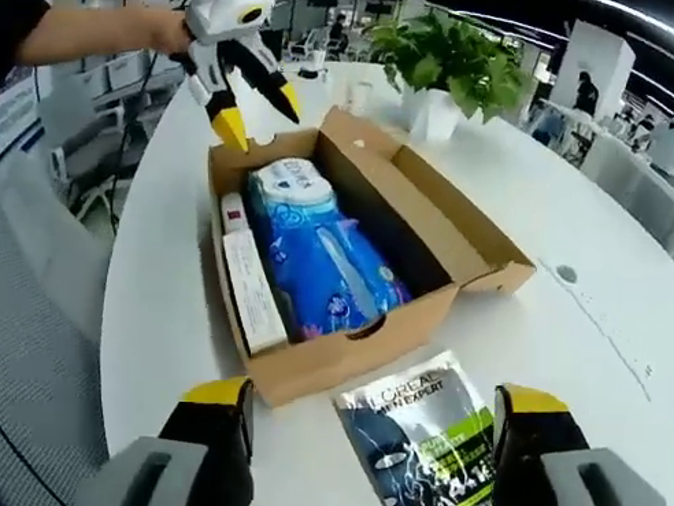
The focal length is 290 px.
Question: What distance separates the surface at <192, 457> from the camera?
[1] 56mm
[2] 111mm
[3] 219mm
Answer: 1

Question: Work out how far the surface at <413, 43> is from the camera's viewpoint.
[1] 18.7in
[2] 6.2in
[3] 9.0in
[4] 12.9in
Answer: 1

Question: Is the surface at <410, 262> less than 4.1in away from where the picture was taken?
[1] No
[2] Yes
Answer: 1

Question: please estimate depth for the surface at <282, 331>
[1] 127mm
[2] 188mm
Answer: 2

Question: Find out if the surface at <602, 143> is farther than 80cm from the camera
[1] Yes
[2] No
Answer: 1

